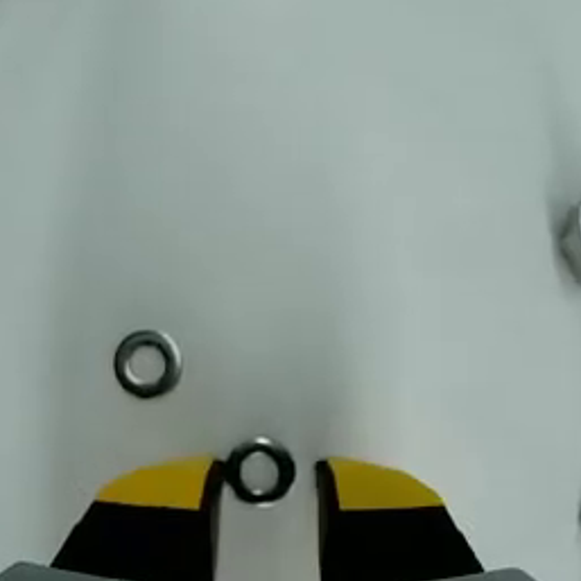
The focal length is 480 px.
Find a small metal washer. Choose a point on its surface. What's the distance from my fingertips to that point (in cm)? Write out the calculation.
Where the fingertips would meet: at (261, 474), depth ≈ 12.5 cm
Small metal washer: at (148, 340), depth ≈ 13.0 cm
Ahead = object depth - fingertip depth = 13.0 - 12.5 = 0.5 cm
Right of the fingertips ≈ -3.1 cm
Down from the fingertips ≈ -3.8 cm
Distance = sqrt(ahead^2 + right^2 + down^2) = sqrt(0.5^2 + (-3.1)^2 + (-3.8)^2) = 4.9 cm
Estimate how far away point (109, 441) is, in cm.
12.3
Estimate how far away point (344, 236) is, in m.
0.138
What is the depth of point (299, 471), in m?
0.120
